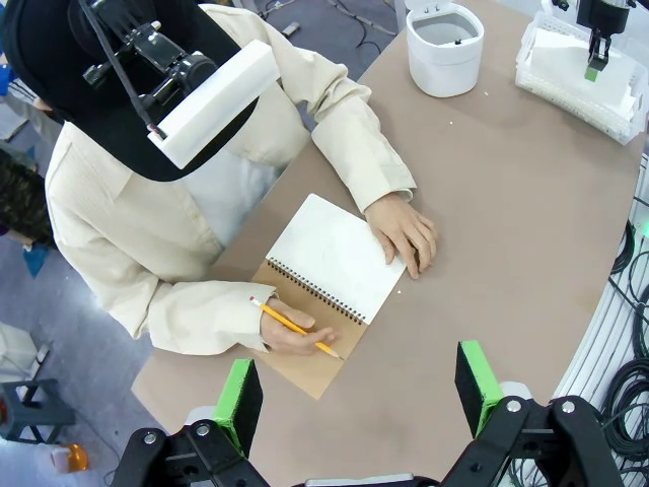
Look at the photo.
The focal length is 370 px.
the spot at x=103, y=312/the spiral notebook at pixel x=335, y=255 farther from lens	the spot at x=103, y=312
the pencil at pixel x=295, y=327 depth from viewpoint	0.52 metres
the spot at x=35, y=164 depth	2.16 metres
